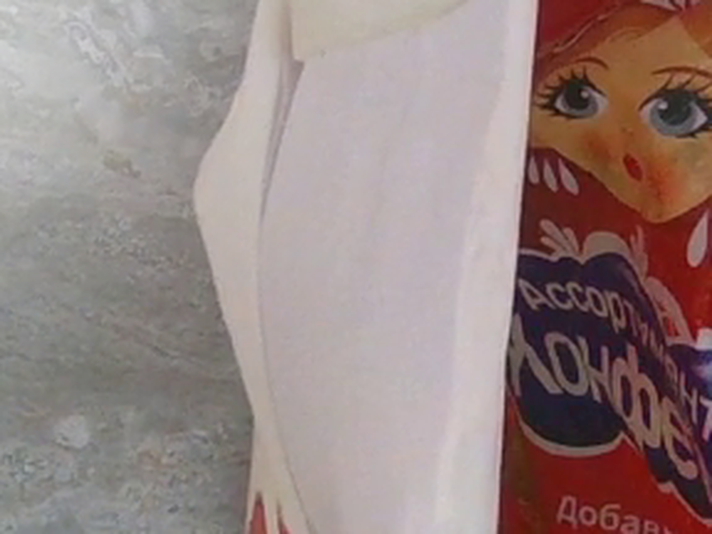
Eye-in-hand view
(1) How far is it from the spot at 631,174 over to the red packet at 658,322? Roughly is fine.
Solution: roughly 3cm
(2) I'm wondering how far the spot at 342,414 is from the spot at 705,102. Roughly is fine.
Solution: roughly 10cm
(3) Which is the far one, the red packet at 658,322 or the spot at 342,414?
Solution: the red packet at 658,322
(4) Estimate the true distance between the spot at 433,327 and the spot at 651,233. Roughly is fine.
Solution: roughly 8cm
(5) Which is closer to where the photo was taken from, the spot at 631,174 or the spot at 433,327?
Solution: the spot at 433,327
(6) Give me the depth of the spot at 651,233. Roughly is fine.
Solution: roughly 17cm
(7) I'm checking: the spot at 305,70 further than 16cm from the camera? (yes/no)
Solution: no
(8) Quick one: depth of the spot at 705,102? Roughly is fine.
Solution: roughly 17cm
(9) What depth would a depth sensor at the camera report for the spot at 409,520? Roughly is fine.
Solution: roughly 10cm
